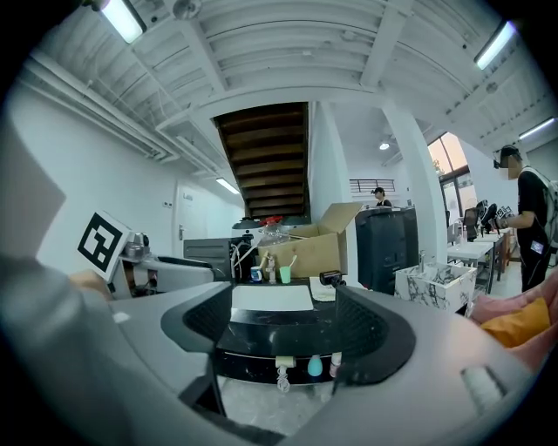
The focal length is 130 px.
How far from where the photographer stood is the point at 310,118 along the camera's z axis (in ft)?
5.590

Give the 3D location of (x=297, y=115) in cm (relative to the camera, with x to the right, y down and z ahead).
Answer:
(22.6, -139.5, 145.6)

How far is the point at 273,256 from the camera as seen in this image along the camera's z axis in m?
0.859

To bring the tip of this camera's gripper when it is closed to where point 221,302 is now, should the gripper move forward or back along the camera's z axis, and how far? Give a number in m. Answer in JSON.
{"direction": "back", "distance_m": 0.035}

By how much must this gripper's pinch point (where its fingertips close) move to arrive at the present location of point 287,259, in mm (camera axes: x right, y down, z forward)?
(51, 201, 741)

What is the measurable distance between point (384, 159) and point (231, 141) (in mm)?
5219

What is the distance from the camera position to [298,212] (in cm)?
292.2

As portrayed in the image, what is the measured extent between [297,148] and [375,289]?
80.49 inches

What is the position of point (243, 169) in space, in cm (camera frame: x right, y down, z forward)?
(-64.0, -89.3, 214.7)

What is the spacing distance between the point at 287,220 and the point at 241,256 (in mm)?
980

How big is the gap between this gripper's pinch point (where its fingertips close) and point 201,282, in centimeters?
11.1

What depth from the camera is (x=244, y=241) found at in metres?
1.328

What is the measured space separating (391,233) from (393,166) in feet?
17.392

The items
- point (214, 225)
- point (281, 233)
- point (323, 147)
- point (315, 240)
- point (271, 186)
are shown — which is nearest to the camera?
point (315, 240)

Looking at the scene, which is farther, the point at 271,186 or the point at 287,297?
the point at 271,186

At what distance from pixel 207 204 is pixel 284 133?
2817 millimetres

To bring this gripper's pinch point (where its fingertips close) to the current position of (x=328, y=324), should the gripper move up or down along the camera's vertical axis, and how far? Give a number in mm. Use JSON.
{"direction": "down", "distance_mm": 288}

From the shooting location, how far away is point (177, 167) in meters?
2.251

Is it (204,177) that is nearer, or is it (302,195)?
(302,195)

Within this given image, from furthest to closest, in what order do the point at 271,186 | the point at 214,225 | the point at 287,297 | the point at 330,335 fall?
the point at 214,225
the point at 271,186
the point at 287,297
the point at 330,335

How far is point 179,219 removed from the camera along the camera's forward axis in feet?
7.625

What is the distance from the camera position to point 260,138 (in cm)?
168.3

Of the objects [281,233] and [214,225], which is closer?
[281,233]

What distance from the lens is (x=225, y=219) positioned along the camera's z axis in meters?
4.262

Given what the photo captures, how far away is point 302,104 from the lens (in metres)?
1.356

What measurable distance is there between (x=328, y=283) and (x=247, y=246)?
92.8cm

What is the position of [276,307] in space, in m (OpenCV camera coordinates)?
(-0.016, 0.364, 0.490)
